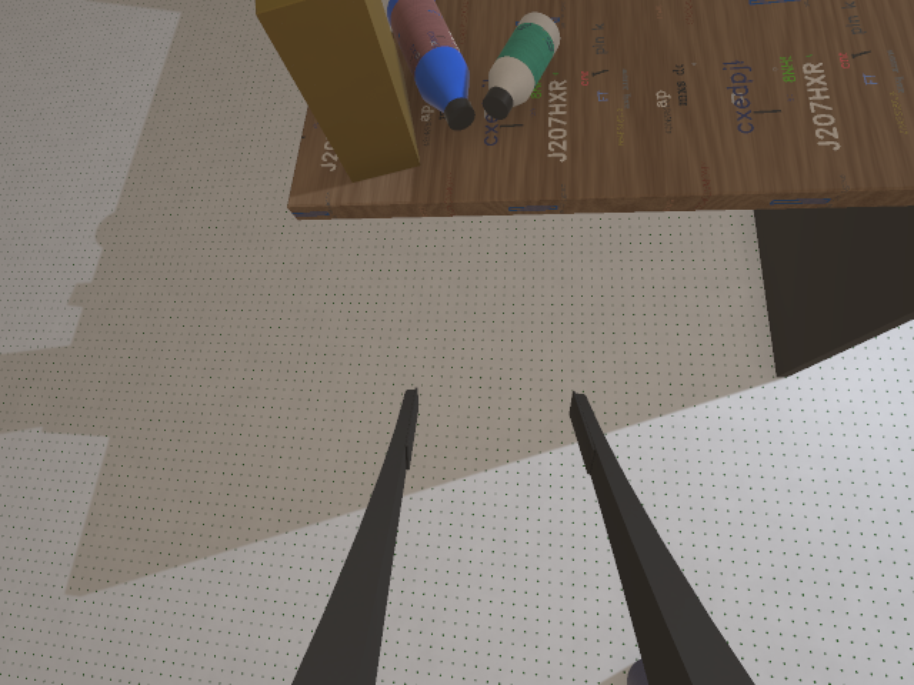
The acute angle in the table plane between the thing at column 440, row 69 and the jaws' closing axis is 69 degrees.
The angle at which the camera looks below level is 70 degrees.
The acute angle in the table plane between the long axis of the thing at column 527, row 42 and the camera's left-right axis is 62 degrees.
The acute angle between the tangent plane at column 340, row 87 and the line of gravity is 0 degrees.
